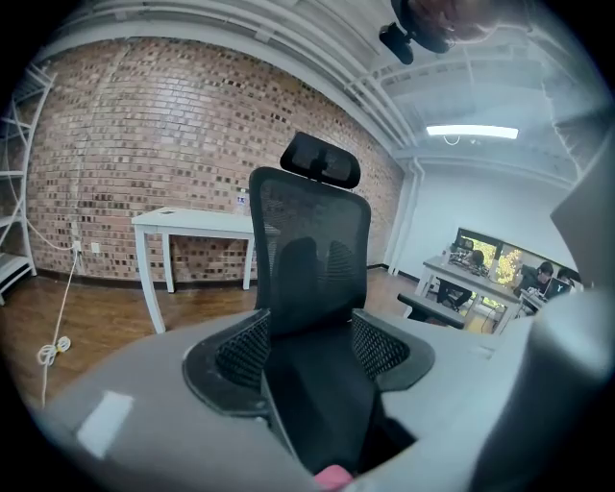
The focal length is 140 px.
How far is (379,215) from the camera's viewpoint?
8.453 feet

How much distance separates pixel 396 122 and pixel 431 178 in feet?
4.81

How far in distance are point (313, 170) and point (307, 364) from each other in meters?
0.66

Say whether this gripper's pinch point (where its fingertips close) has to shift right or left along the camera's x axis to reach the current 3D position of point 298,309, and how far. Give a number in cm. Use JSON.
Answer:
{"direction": "left", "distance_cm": 4.1}

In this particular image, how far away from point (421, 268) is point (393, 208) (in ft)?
4.62

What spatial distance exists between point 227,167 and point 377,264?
3182 millimetres

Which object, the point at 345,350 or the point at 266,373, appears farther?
the point at 345,350

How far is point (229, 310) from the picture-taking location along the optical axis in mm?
1027

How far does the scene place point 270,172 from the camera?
0.43m

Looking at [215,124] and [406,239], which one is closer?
[215,124]

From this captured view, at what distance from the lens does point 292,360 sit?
34.8 centimetres

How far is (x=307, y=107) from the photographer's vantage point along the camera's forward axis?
1239 millimetres

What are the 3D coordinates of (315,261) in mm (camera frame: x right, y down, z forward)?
(22, 67, 467)

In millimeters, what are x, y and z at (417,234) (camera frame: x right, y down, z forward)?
(2224, -127, 2566)

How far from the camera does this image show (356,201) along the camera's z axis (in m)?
0.59

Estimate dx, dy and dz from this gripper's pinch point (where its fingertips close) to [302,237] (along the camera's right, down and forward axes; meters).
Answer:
(-0.029, -0.064, 0.346)

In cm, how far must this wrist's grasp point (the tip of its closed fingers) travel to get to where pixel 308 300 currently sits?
36.5

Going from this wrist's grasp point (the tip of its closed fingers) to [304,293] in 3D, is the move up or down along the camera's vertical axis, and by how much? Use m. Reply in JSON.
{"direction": "down", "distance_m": 0.111}

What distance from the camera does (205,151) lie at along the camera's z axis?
89.7cm

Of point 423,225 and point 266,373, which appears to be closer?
point 266,373

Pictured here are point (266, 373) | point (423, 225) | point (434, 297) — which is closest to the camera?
point (266, 373)

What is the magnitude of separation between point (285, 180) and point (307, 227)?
17.4 centimetres

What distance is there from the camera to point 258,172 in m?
0.41

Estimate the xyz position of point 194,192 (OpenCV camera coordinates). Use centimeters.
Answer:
(-91.3, -38.8, 95.1)

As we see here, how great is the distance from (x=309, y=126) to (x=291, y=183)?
4.450 feet

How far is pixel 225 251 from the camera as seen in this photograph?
1.22 metres

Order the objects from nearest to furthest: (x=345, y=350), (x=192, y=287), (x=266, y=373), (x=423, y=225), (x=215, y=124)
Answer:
(x=266, y=373)
(x=345, y=350)
(x=215, y=124)
(x=192, y=287)
(x=423, y=225)
